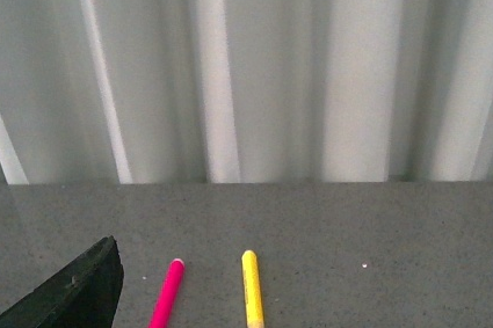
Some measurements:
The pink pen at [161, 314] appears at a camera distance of 17.2 inches.
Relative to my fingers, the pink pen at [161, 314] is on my left.
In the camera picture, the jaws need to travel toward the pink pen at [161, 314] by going down.
